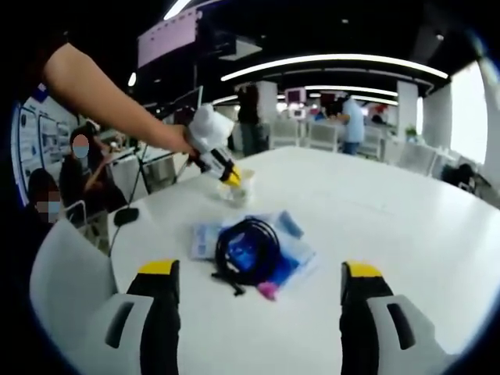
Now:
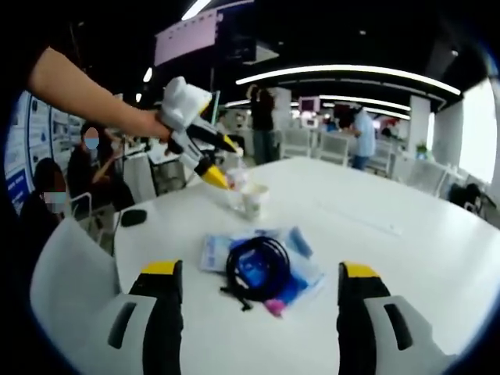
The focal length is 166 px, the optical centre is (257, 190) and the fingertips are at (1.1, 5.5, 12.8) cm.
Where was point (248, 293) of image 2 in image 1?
[239, 277]
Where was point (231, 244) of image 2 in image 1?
[221, 230]
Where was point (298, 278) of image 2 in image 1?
[288, 257]
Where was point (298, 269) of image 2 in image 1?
[289, 248]
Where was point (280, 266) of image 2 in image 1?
[270, 248]
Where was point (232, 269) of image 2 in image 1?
[222, 254]
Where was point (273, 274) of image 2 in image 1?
[263, 257]
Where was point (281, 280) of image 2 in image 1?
[272, 262]
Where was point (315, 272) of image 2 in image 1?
[306, 251]
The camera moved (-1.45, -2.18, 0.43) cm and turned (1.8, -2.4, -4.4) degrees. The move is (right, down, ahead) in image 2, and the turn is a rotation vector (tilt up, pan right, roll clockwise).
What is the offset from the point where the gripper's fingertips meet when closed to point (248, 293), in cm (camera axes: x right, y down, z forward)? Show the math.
In image 1: (239, 277)
Lens distortion: too large to triangulate
Depth ≈ 22.6 cm
Right of the camera ≈ -1.4 cm
Down from the camera ≈ 16.3 cm
Offset = (right, down, depth) − fingertips = (-1.4, 16.3, 22.6) − (1.1, 5.5, 12.8) = (-2.5, 10.8, 9.8) cm
Is that point where the fingertips would close? no
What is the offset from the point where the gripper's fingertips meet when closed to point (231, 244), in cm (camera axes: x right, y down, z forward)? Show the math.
In image 1: (221, 230)
Lens distortion: too large to triangulate
Depth ≈ 34.0 cm
Right of the camera ≈ -5.5 cm
Down from the camera ≈ 11.5 cm
Offset = (right, down, depth) − fingertips = (-5.5, 11.5, 34.0) − (1.1, 5.5, 12.8) = (-6.6, 6.0, 21.2) cm
Is that point where the fingertips would close? no
